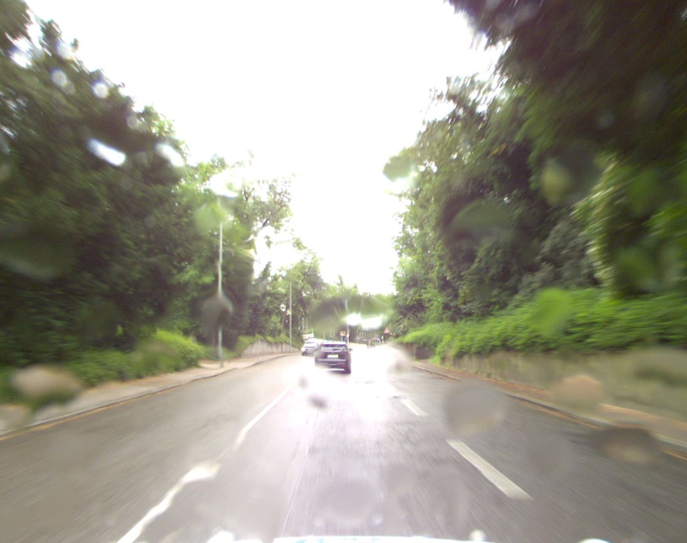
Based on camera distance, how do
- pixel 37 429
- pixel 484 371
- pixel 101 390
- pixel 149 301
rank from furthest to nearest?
1. pixel 149 301
2. pixel 484 371
3. pixel 101 390
4. pixel 37 429

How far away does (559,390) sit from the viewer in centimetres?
1455

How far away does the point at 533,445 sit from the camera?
25.7 ft

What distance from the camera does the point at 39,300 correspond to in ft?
46.4

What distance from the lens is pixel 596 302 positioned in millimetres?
14129

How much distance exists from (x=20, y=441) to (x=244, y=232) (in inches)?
1140

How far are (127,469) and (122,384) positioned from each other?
1344 cm

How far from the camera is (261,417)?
421 inches

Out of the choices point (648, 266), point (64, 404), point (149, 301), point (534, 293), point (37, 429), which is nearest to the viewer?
point (37, 429)

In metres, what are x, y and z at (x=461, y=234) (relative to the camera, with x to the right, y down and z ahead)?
(5.49, -1.62, 25.32)

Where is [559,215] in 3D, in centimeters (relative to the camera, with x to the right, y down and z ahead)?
(790, -195, 1998)

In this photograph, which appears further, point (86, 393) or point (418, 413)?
point (86, 393)

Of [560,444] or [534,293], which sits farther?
[534,293]

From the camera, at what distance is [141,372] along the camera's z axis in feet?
70.1

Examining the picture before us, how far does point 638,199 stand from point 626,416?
4.51 meters

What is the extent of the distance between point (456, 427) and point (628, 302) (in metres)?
5.44

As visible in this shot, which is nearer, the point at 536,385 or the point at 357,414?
the point at 357,414

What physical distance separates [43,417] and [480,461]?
30.8ft

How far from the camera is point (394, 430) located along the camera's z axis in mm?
9002

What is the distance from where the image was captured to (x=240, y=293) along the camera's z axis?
42.0 m

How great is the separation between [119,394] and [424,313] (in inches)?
1388

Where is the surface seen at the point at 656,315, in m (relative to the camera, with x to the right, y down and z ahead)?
(5.82, 0.85, 9.97)

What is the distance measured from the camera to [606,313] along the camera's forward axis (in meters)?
12.2
